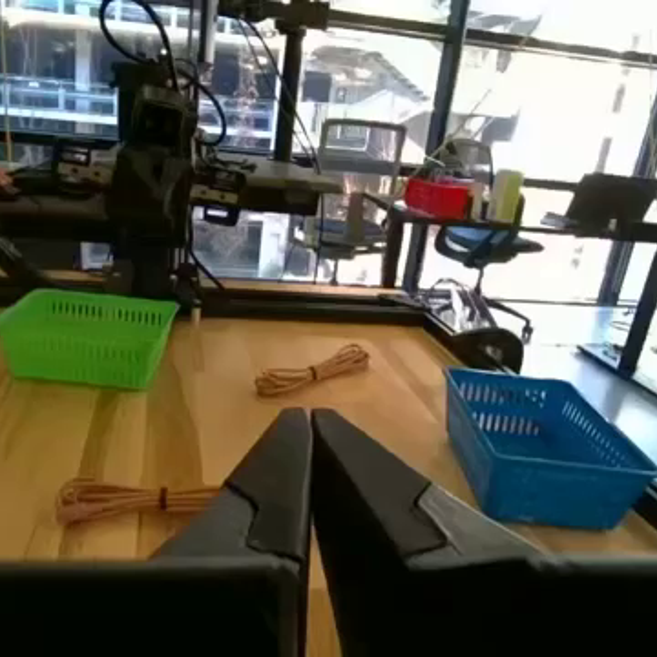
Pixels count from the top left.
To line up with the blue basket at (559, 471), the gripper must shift right.
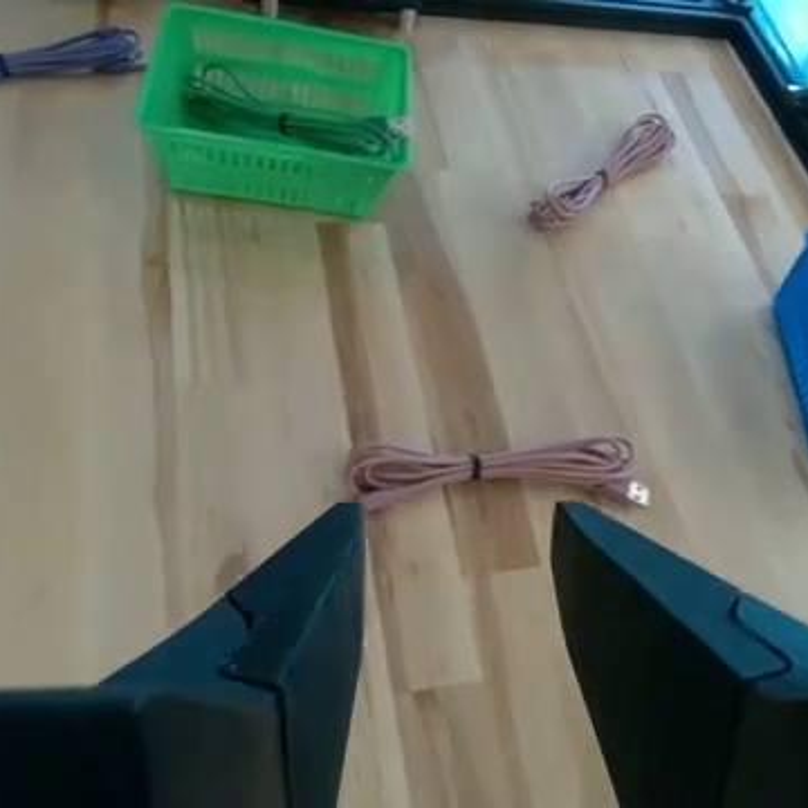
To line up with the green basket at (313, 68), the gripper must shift left.
